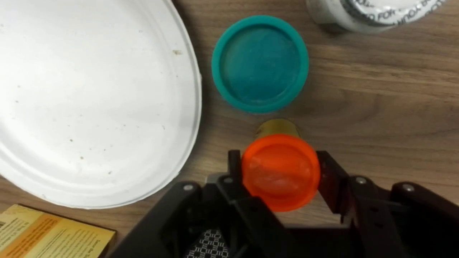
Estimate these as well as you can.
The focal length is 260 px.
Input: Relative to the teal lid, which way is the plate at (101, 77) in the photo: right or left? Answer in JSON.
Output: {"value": "left"}
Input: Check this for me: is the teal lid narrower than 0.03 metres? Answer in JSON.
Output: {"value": false}
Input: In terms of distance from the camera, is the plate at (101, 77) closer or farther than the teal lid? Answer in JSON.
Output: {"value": "farther"}
